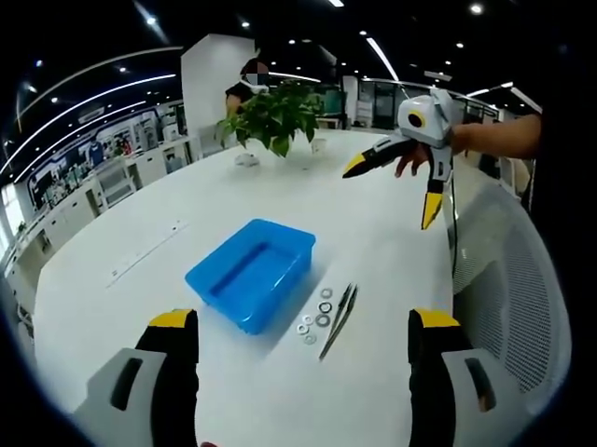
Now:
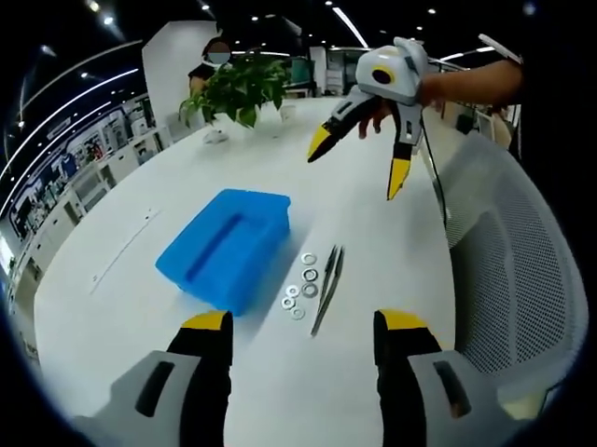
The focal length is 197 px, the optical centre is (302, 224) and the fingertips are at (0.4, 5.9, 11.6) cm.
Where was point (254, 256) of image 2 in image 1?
[279, 286]
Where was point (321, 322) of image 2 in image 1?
[329, 349]
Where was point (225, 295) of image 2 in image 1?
[247, 315]
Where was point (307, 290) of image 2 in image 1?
[320, 320]
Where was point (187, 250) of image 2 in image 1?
[215, 268]
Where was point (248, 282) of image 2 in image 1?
[270, 307]
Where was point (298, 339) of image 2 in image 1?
[307, 362]
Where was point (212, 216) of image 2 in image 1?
[242, 242]
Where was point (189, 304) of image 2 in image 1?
[212, 318]
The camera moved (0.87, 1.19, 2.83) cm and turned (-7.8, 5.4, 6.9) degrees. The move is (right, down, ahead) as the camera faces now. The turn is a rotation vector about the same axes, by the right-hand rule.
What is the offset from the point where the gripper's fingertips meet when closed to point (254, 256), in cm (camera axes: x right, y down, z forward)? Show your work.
In image 1: (279, 286)
Lens distortion: too large to triangulate
Estimated depth ≈ 20.5 cm
Right of the camera ≈ -5.2 cm
Down from the camera ≈ 3.4 cm
Offset = (right, down, depth) - fingertips = (-5.2, 3.4, 20.5) - (0.4, 5.9, 11.6) = (-5.6, -2.5, 8.9) cm
Would closing now pinch that exact spot? no
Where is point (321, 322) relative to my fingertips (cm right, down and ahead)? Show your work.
In image 1: (329, 349)
Lens distortion: too large to triangulate
Estimated depth ≈ 18.8 cm
Right of the camera ≈ 1.9 cm
Down from the camera ≈ 10.2 cm
Offset = (right, down, depth) - fingertips = (1.9, 10.2, 18.8) - (0.4, 5.9, 11.6) = (1.5, 4.3, 7.2) cm
Would closing now pinch that exact spot? no
